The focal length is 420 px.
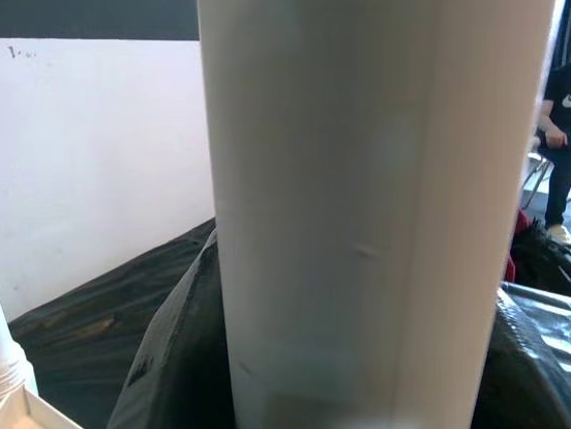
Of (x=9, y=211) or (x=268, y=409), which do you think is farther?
(x=9, y=211)

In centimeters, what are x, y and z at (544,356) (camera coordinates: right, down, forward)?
(3.9, 2.1, 6.3)

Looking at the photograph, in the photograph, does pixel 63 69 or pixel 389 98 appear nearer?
pixel 389 98

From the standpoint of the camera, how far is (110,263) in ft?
2.241

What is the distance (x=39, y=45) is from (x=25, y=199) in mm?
203

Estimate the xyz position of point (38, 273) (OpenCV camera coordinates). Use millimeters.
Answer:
(-336, 79, 571)

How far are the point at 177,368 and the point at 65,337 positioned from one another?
1.861ft

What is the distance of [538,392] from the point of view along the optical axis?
6.0cm

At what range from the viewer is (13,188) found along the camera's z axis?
535 mm

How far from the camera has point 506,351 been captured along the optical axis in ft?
0.211

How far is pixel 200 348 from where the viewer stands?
0.062m

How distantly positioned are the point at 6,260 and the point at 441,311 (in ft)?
1.986

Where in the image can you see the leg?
(367, 218)

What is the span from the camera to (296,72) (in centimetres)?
5.1

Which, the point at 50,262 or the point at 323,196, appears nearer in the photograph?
the point at 323,196

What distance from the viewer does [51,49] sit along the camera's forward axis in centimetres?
55.4

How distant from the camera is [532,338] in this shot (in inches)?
2.57

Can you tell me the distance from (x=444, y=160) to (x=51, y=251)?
2.093ft
